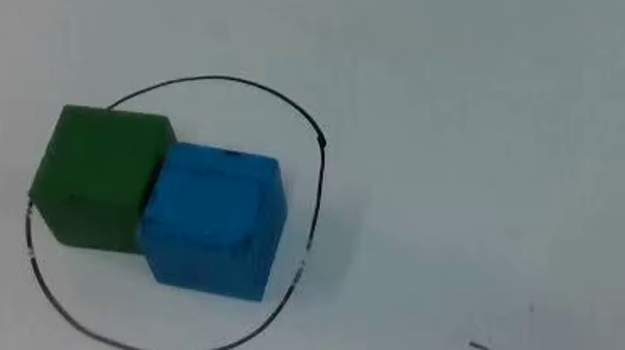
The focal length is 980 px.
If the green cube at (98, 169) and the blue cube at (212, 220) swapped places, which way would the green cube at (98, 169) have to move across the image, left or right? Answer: Right.
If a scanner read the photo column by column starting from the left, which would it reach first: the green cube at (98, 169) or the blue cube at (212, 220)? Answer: The green cube.
